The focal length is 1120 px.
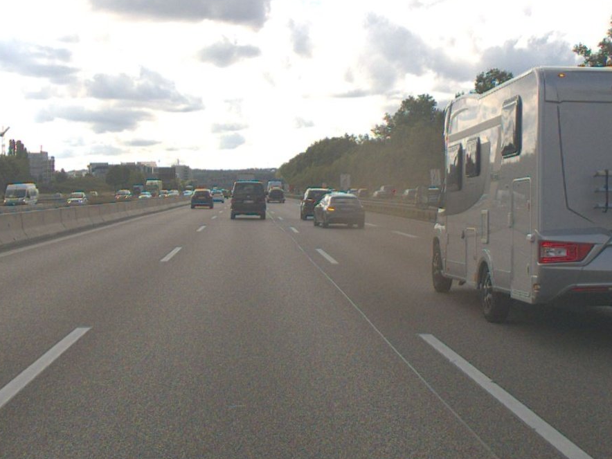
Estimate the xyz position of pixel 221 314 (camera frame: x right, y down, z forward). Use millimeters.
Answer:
(-1039, 995, 13714)

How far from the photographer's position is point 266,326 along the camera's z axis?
12632mm

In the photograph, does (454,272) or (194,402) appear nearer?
(194,402)

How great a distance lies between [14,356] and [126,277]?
9.22m

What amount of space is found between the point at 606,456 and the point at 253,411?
2.45 metres

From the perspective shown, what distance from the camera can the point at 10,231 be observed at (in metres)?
30.4

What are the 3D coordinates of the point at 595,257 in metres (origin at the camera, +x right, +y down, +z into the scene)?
(2.64, 0.25, 10.29)

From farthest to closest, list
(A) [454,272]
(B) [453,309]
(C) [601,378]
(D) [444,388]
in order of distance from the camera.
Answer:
(A) [454,272]
(B) [453,309]
(C) [601,378]
(D) [444,388]

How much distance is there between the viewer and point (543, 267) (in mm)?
11344

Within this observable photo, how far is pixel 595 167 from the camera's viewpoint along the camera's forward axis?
10.4 m

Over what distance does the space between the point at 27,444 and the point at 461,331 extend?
6634mm

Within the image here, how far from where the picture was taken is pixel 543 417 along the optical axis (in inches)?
307

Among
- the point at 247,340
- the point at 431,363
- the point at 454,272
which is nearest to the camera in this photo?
the point at 431,363

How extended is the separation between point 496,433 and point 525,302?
208 inches

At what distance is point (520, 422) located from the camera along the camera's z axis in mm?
7583

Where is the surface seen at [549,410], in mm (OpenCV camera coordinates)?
(1721, 1222, 8016)

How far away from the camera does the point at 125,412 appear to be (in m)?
7.79

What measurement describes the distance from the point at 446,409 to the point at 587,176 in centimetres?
336

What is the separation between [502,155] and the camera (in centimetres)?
1304

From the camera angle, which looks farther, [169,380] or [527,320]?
[527,320]

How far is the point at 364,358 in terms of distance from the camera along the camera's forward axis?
10.3m

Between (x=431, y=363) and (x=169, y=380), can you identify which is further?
(x=431, y=363)

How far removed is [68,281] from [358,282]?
4.80 m
